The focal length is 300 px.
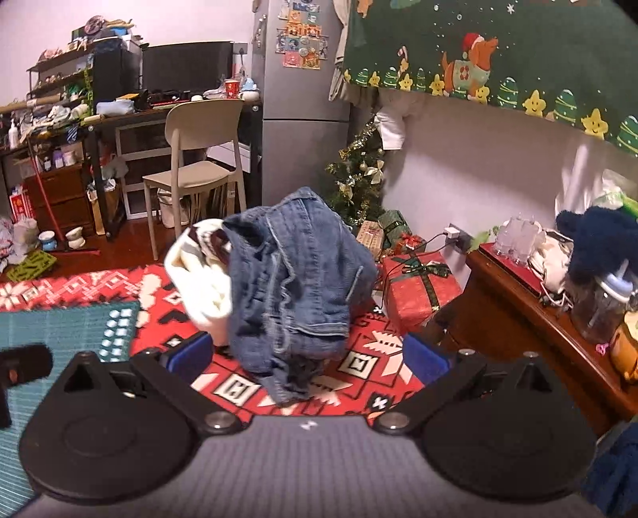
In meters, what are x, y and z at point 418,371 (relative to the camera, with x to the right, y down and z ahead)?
(0.045, 0.044, 0.109)

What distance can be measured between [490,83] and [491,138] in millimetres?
236

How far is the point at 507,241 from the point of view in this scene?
469mm

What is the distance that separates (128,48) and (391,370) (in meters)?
2.011

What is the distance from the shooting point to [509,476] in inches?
1.26

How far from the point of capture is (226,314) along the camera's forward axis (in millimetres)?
294

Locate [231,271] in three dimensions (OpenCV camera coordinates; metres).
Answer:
(-0.079, 0.009, 0.303)

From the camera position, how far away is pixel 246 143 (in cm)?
157.8

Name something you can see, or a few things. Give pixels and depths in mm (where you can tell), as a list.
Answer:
- wrapped red gift box (419, 291): 861 mm
- wooden cabinet (538, 319): 372 mm
- red patterned rug (359, 371): 285 mm
- beige chair (199, 159)

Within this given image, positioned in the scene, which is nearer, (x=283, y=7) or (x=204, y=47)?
(x=283, y=7)

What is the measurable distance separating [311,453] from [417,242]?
1233mm

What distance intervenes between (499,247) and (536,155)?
1.305 feet

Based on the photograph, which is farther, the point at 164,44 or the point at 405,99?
the point at 164,44

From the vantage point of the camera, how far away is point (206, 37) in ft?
4.826

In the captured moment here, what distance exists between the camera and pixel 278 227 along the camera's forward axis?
31.1 centimetres

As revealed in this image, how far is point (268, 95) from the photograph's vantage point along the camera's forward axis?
53.15 inches

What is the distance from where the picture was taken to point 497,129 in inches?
28.38

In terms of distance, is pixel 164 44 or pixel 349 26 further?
pixel 164 44
